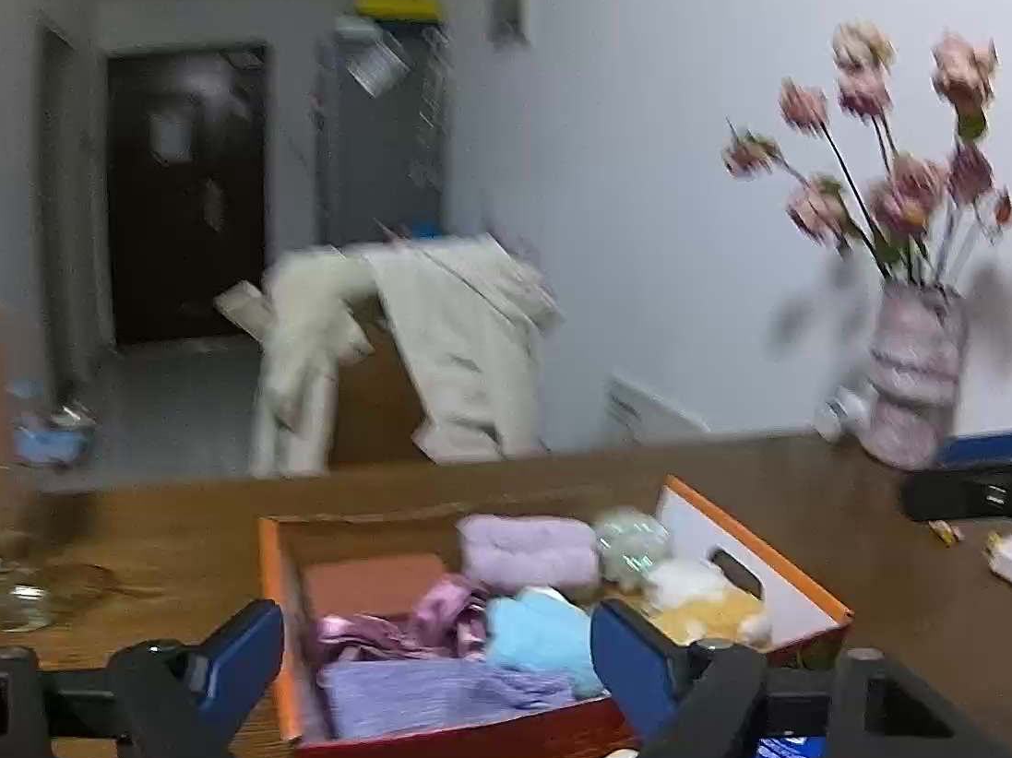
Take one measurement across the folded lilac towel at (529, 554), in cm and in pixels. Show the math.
Actual span ≈ 9.7 cm
Opposite edges: (463, 554), (596, 554)
Span in the image = 596 − 463 = 133 px
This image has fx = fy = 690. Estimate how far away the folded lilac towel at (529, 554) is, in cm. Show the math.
Distance = focal length × actual span ÷ span in the image = 690 × 9.7 ÷ 133 = 50.3 cm
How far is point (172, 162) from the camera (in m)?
4.125
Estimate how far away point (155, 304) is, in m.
4.391
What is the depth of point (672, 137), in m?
1.350
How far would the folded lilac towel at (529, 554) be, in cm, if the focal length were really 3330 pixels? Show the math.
Distance = focal length × actual span ÷ span in the image = 3330 × 9.7 ÷ 133 = 242.9 cm
